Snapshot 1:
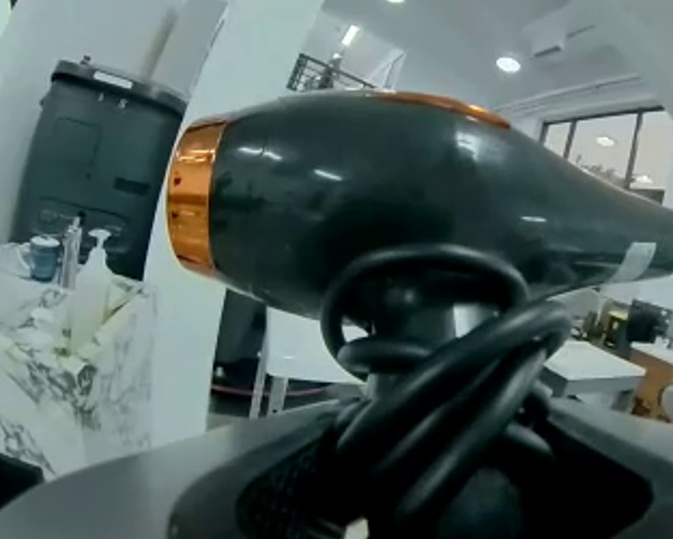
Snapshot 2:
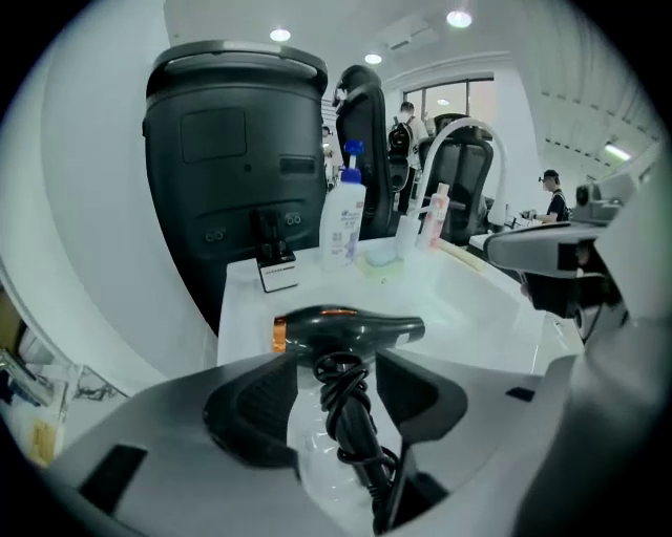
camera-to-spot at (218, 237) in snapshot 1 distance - 11.1 cm
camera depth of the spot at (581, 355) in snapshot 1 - 134.1 cm
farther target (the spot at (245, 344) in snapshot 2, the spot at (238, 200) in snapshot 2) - the spot at (238, 200) in snapshot 2
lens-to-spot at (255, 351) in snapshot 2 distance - 17.9 cm
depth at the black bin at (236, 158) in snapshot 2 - 30.6 cm
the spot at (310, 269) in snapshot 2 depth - 34.5 cm
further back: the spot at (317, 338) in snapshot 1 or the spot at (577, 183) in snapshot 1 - the spot at (317, 338) in snapshot 1
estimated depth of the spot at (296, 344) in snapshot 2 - 16.2 cm
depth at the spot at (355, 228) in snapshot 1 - 9.6 cm
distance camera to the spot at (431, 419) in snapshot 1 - 8.1 cm
